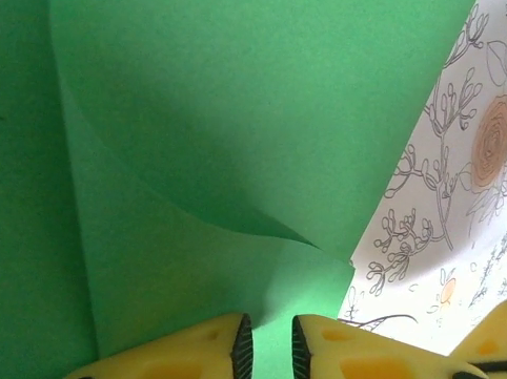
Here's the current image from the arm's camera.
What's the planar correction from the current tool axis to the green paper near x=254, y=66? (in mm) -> Move 4 mm to the left and 58 mm up.
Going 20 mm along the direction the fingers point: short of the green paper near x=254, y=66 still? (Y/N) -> N
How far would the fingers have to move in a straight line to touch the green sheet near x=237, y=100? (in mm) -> That's about 53 mm.
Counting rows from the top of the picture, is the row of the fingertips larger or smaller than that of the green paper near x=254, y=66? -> The row number is larger for the fingertips.
